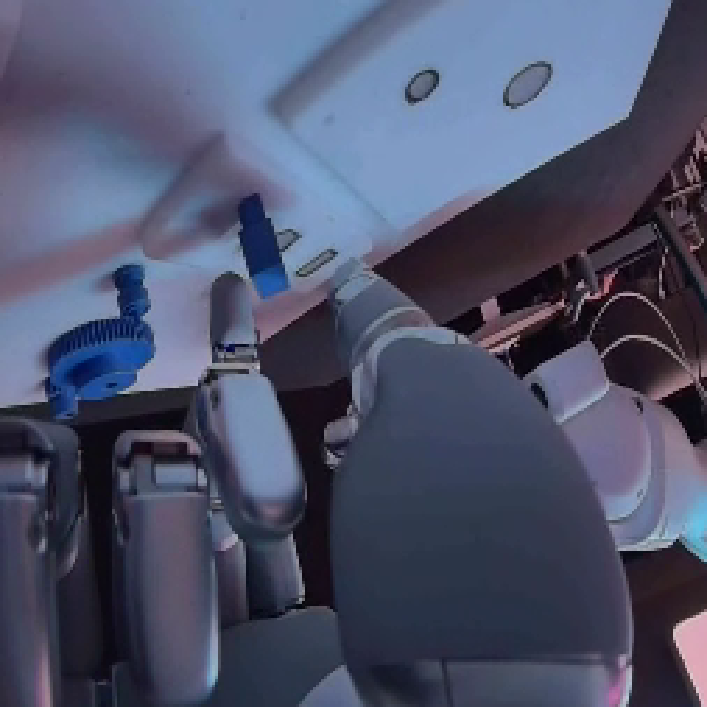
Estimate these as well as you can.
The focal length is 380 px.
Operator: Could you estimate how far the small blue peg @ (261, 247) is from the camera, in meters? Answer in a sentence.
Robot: The distance from the camera to the small blue peg @ (261, 247) is 0.120 meters.
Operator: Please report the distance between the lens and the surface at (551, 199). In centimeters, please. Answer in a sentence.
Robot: Seen from the camera, the surface at (551, 199) lies at a depth of 29.6 centimeters.
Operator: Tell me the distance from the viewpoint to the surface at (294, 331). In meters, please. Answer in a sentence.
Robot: The camera is separated from the surface at (294, 331) by 0.333 meters.
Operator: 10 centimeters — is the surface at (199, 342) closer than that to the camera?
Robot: No.
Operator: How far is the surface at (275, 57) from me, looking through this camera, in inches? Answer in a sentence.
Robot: The camera sees the surface at (275, 57) at a depth of 3.6 inches.
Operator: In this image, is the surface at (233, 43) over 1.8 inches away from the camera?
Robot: Yes.
